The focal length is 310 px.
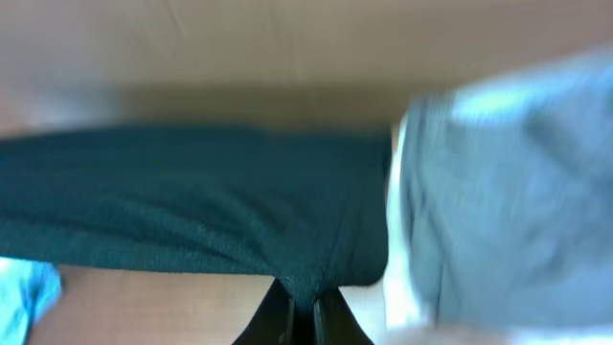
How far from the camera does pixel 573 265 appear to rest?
0.279 metres

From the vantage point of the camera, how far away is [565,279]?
0.279 meters

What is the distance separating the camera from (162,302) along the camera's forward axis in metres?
0.457

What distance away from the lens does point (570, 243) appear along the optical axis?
11.37 inches

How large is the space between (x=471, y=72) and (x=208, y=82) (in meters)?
0.338

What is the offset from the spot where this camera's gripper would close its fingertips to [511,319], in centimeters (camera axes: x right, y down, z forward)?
(19.6, 10.5, 19.4)

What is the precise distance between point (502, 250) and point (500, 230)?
0.021 metres

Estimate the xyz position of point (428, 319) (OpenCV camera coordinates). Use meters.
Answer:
(0.147, 0.175, 0.363)

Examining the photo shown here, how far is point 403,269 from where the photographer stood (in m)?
0.367

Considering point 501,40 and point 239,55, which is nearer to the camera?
point 501,40

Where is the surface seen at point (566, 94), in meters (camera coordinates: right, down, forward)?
(0.269, -0.078, 0.315)

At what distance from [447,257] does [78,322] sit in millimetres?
545

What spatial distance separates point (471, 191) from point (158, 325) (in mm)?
452

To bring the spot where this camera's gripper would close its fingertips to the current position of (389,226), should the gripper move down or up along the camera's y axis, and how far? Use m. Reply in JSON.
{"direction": "down", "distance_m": 0.037}

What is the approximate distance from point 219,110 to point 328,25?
24.0cm

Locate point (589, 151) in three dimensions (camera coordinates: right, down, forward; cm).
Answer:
(28.8, -1.9, 31.0)

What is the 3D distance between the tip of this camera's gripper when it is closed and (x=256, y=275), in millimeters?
365

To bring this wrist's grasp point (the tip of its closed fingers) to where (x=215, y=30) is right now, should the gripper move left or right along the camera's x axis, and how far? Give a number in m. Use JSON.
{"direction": "left", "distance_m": 0.097}

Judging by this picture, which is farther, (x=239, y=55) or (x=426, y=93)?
(x=426, y=93)

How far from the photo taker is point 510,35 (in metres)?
0.312

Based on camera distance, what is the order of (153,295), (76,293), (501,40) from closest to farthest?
(501,40), (153,295), (76,293)

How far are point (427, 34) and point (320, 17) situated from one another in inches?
4.46

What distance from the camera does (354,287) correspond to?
396 millimetres

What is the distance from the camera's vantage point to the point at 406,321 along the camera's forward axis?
368mm

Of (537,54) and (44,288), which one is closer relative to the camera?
(537,54)

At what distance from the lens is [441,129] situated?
0.351 meters

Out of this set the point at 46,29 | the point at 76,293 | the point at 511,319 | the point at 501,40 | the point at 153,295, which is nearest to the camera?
the point at 511,319
